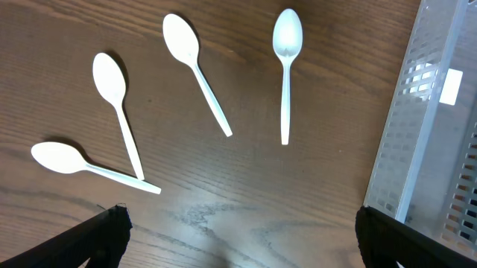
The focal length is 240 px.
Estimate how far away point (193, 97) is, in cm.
31.6
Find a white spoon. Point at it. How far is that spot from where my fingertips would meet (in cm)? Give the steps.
Where the fingertips would meet: at (238, 220), depth ≈ 9.5 cm
White spoon: at (108, 77), depth ≈ 30.6 cm
Ahead = object depth − fingertip depth = 30.6 − 9.5 = 21.1 cm
Right of the fingertips ≈ -16.7 cm
Down from the fingertips ≈ -10.7 cm
Straight-line distance = √(ahead² + right² + down²) = √(21.1² + (-16.7)² + (-10.7)²) = 29.0 cm
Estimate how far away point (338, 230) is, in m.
0.32
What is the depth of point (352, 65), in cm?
31.2
